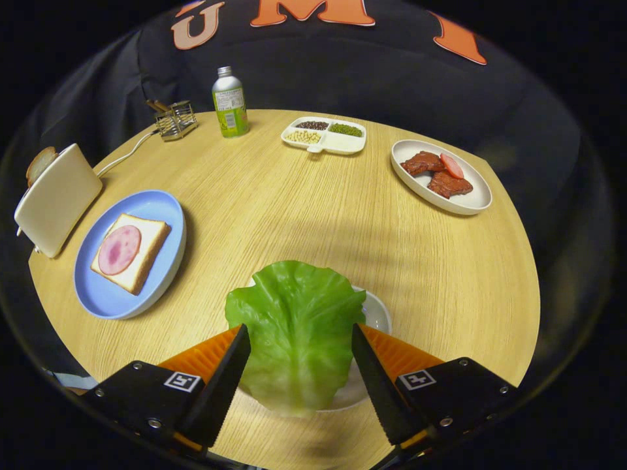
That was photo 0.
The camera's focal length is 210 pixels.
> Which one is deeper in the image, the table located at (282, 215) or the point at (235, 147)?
The point at (235, 147).
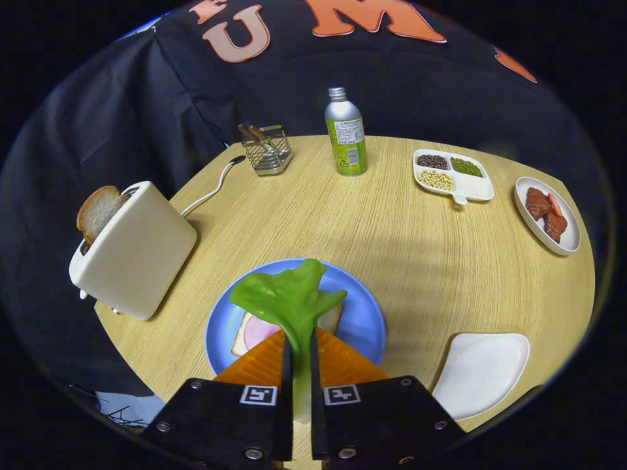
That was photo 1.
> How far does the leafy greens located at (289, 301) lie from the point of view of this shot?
15.0 cm.
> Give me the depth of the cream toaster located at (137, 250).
23.4 cm.
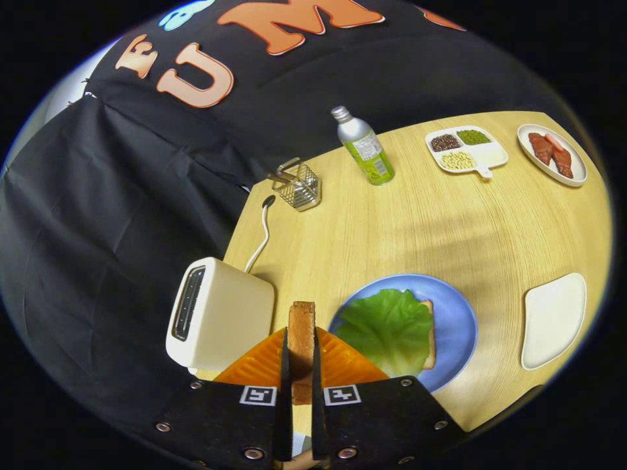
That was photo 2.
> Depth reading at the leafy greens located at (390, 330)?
23.1 cm.
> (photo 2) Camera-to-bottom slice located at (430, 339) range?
20.1 cm.
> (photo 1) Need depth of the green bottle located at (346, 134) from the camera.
31.9 cm.
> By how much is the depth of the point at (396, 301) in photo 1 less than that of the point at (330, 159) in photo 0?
11.1 cm.
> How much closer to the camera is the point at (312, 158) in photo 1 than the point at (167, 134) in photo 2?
23.0 cm.
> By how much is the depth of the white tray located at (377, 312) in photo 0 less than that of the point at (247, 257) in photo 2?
38.2 cm.
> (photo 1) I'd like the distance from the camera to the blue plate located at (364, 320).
20.1 cm.
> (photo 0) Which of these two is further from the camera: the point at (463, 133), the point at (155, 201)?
The point at (463, 133).
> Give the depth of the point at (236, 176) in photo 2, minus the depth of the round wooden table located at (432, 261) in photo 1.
70.6 cm.
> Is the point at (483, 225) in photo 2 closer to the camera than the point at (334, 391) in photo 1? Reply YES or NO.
NO.
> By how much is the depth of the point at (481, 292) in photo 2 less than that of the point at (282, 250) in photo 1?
11.0 cm.
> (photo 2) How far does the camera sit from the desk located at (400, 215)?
35.6 cm.
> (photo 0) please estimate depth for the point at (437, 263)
22.4 cm.
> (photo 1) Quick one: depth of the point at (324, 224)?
33.5 cm.
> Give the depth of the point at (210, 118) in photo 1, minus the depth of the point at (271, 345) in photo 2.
66.3 cm.
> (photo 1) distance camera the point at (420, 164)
36.2 cm.
